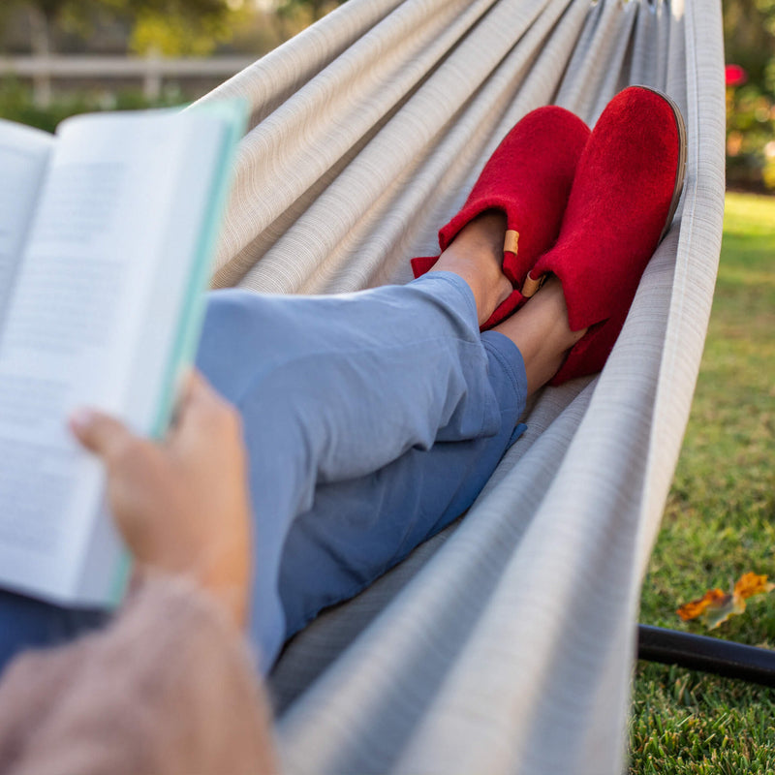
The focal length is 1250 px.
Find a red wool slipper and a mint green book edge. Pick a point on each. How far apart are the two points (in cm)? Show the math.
Red wool slipper: at (616, 220), depth ≈ 92.7 cm
Mint green book edge: at (194, 289), depth ≈ 53.9 cm
Gap in the image plane ≈ 26.5 cm
Depth gap = 92.7 - 53.9 = 38.8 cm
Straight-line distance = √(gap in the image plane² + depth gap²) = √(26.5² + 38.8²) = 47.0 cm
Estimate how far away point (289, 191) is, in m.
0.968
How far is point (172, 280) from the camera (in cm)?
53.8
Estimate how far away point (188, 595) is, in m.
0.520
